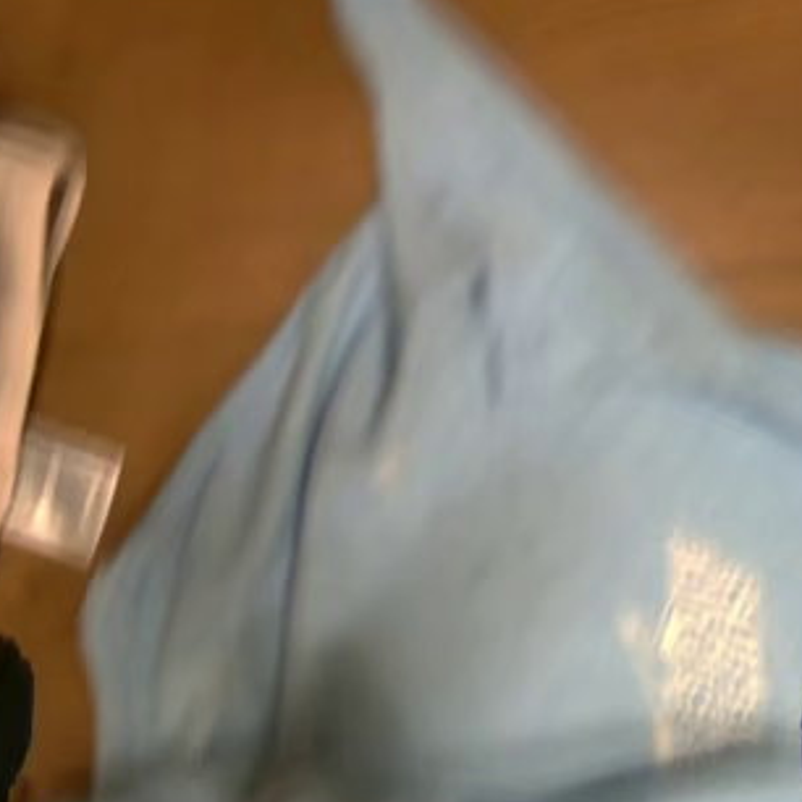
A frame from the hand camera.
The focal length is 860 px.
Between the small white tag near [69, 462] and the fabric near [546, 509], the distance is 18.0 cm.
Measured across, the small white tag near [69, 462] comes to 3.5 cm.
